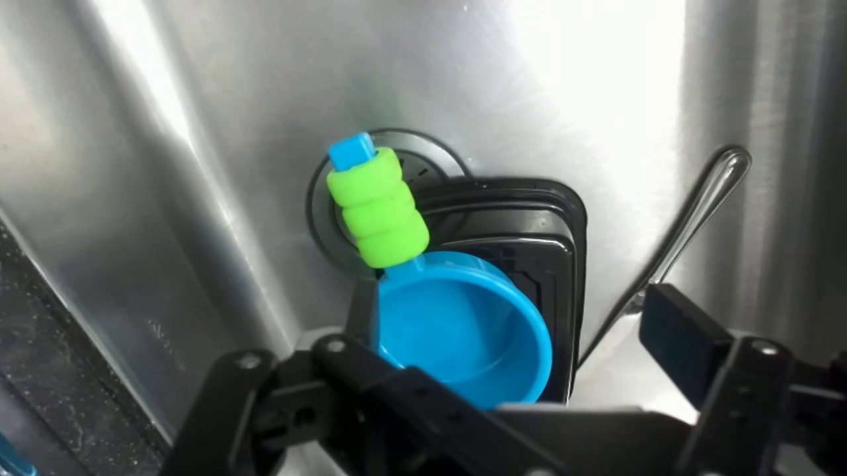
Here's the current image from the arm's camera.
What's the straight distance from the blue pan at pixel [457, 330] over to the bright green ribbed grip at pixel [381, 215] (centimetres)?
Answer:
10.7 centimetres
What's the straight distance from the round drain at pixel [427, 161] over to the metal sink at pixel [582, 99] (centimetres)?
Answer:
10.3 centimetres
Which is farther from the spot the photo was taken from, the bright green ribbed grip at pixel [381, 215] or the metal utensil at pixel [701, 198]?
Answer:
the metal utensil
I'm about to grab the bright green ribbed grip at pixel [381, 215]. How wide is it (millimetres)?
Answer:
34 millimetres
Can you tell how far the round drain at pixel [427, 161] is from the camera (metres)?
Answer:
0.317 metres
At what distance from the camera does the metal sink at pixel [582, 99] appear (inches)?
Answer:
11.8 inches
